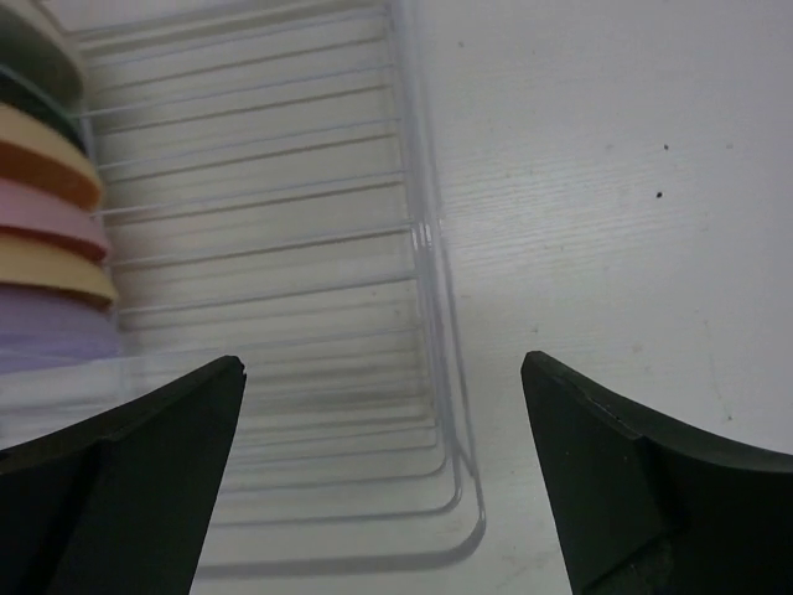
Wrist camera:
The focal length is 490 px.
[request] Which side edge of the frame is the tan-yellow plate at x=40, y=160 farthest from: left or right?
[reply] right
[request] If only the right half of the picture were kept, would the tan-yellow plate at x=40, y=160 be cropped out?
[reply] yes
